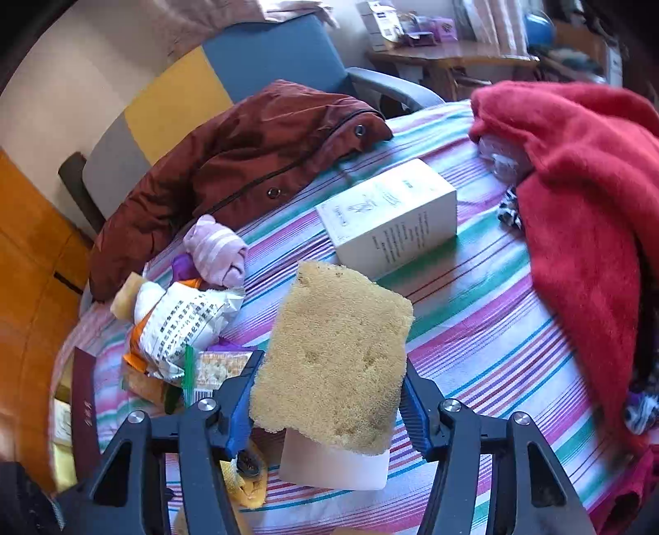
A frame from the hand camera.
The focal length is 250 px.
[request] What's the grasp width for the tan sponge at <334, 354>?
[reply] Around 5.8 centimetres.
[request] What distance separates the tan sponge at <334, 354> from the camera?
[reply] Around 9.9 centimetres.
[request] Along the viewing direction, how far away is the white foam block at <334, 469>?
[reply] Around 10.4 centimetres.
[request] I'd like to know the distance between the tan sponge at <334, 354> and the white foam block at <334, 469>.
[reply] Around 6.5 centimetres.
